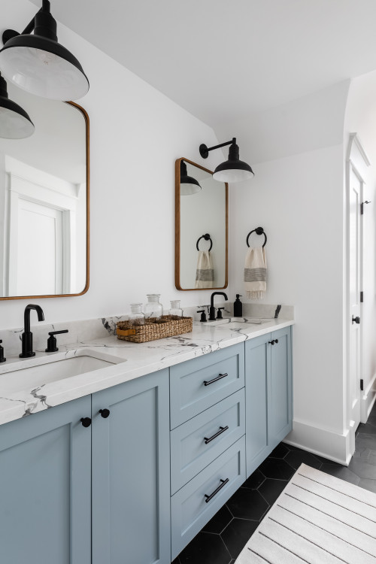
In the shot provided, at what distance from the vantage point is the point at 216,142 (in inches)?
97.4

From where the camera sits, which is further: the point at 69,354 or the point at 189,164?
the point at 189,164

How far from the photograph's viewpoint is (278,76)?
1.80m

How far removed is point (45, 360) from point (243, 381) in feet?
3.34

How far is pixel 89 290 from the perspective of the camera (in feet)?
5.02

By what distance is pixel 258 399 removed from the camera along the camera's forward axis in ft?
5.96

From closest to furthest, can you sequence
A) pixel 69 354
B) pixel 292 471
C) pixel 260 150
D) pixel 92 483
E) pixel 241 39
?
pixel 92 483 < pixel 69 354 < pixel 241 39 < pixel 292 471 < pixel 260 150

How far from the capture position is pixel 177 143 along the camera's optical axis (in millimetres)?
2100

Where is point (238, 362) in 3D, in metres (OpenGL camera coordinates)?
(0.27, -0.43, -1.63)

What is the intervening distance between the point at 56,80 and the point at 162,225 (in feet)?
3.31

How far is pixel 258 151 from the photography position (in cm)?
237

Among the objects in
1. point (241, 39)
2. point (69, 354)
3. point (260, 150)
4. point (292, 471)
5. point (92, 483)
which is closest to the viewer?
point (92, 483)

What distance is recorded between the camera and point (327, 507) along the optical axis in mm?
1631

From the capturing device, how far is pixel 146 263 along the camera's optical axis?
1.85 m

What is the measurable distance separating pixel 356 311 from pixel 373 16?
5.98 ft

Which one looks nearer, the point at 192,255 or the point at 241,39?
the point at 241,39

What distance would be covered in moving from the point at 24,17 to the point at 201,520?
7.58 feet

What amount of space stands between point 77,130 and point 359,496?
2.48 meters

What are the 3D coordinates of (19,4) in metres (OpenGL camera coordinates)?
(-0.71, 1.17, -1.26)

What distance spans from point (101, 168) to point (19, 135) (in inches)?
16.8

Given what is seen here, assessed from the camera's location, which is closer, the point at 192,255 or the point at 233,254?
the point at 192,255

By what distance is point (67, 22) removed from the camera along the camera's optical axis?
1425mm

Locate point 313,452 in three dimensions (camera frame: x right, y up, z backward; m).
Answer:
(0.90, -1.22, -2.15)
